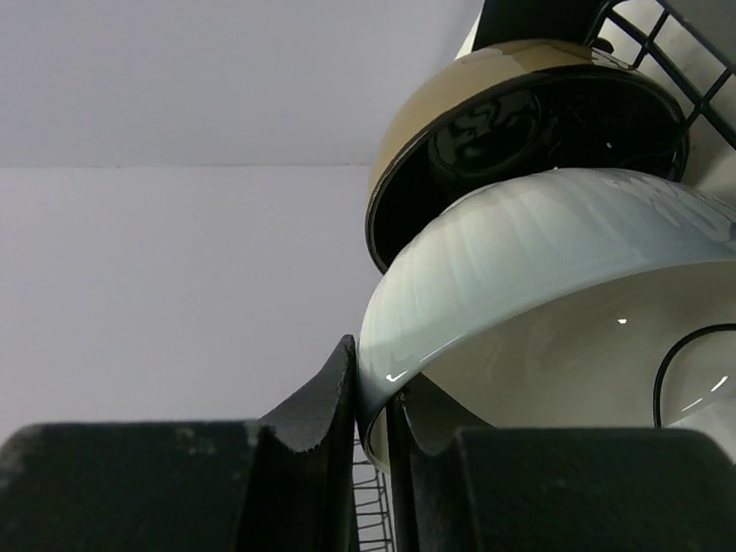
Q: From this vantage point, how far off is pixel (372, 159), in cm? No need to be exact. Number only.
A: 67
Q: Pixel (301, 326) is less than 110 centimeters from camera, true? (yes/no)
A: Yes
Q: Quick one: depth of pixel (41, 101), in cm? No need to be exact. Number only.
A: 46
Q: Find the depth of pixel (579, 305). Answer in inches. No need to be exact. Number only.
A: 6
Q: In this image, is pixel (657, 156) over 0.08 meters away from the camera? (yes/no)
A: Yes
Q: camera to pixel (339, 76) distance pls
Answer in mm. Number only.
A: 457
